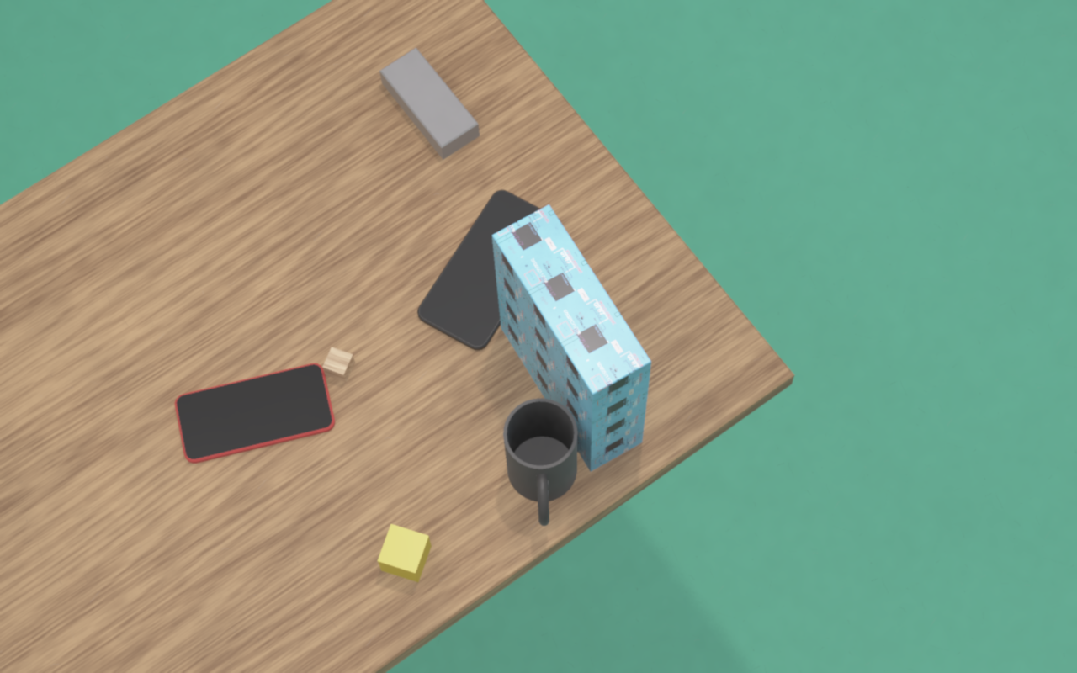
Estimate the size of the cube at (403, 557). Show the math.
Physical size ~ 4.1 cm
Endpoints: (397, 575), (412, 531)
Size in the image = sqrt((412 - 397)**2 + (575 - 531)**2) = 46 px
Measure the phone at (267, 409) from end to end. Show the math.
Physical size ~ 14.4 cm
Endpoints: (179, 431), (329, 395)
Size in the image = sqrt((329 - 179)**2 + (431 - 395)**2) = 154 px
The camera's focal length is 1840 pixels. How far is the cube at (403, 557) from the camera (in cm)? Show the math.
Distance from the camera = focal length * physical size / size in the image = 1840 * 4.1 / 46 = 164.0 cm
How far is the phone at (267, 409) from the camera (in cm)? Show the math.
Distance from the camera = focal length * physical size / size in the image = 1840 * 14.4 / 154 = 172.1 cm
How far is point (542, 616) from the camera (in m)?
2.381
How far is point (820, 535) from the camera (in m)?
2.413
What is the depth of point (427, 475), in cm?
171.5
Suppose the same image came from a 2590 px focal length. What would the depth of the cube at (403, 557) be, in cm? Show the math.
Distance from the camera = focal length * physical size / size in the image = 2590 * 4.1 / 46 = 230.8 cm
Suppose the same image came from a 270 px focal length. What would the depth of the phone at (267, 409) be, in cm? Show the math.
Distance from the camera = focal length * physical size / size in the image = 270 * 14.4 / 154 = 25.2 cm
